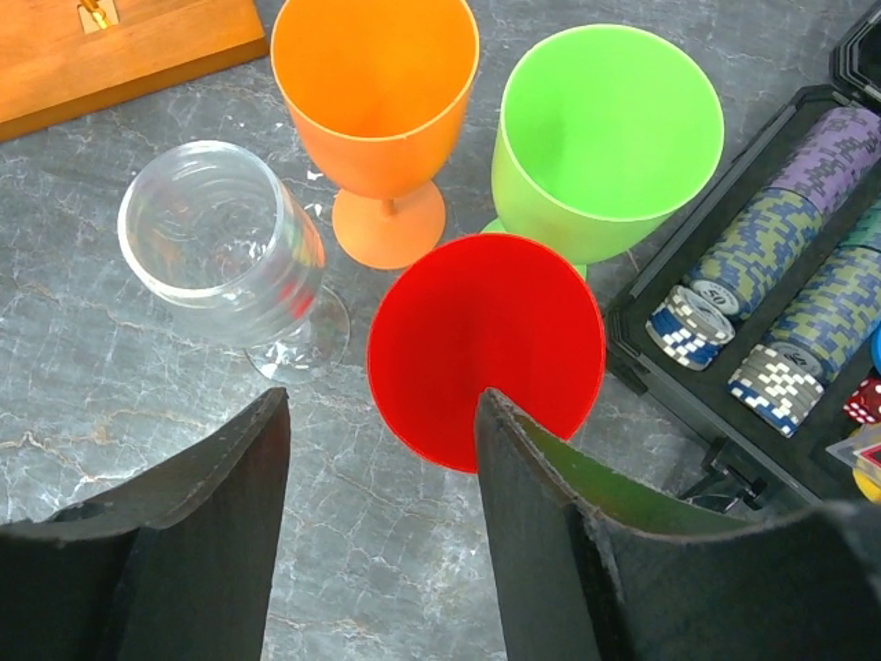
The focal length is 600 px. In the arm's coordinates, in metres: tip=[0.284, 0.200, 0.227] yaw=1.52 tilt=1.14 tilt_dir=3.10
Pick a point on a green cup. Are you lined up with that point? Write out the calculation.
Green cup: pixel (607, 152)
Going straight down, the gripper lands at: (388, 422)
Offset right in the picture ≈ 0.105 m
Offset up in the picture ≈ 0.136 m
Picture right, in the arm's axes = (cos(yaw), sin(yaw)) = (cos(1.52), sin(1.52)) = (0.051, 0.999)
Picture up, in the arm's axes = (-sin(yaw), cos(yaw)) = (-0.999, 0.051)
Move = offset right × picture right + offset up × picture up = 0.105 × (0.051, 0.999) + 0.136 × (-0.999, 0.051) = (-0.131, 0.112) m
Goal = tip + move = (0.284, 0.200) + (-0.131, 0.112) = (0.153, 0.312) m
Distance to move = √((-0.131)² + 0.112²) = 0.172 m
Lined up (within 0.02 m)? 0.172 ≥ 0.02, so no
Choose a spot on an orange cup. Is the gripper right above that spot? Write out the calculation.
Orange cup: pixel (376, 61)
Going straight down, the gripper lands at: (388, 422)
Offset right in the picture ≈ -0.007 m
Offset up in the picture ≈ 0.177 m
Picture right, in the arm's axes = (cos(yaw), sin(yaw)) = (cos(1.52), sin(1.52)) = (0.051, 0.999)
Picture up, in the arm's axes = (-sin(yaw), cos(yaw)) = (-0.999, 0.051)
Move = offset right × picture right + offset up × picture up = -0.007 × (0.051, 0.999) + 0.177 × (-0.999, 0.051) = (-0.177, 0.002) m
Goal = tip + move = (0.284, 0.200) + (-0.177, 0.002) = (0.107, 0.202) m
Distance to move = √((-0.177)² + 0.002²) = 0.177 m
Lined up (within 0.02 m)? 0.177 ≥ 0.02, so no
